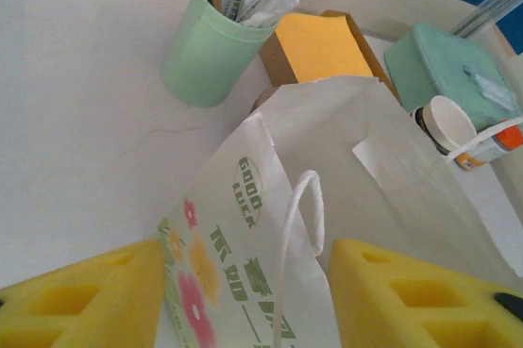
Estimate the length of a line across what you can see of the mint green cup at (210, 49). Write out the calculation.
Actual span ≈ 9.4 cm
Endpoints: (179, 27), (242, 72)
Span in the image = √((242 − 179)² + (72 − 27)²) = 77 px
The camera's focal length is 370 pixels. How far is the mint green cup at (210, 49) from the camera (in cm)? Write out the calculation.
Depth = focal length × actual span / span in the image = 370 × 9.4 / 77 = 45.2 cm
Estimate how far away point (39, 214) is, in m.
0.356
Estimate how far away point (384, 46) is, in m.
0.825
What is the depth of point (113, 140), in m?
0.430
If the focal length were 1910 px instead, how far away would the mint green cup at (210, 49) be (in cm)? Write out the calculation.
Depth = focal length × actual span / span in the image = 1910 × 9.4 / 77 = 233.2 cm
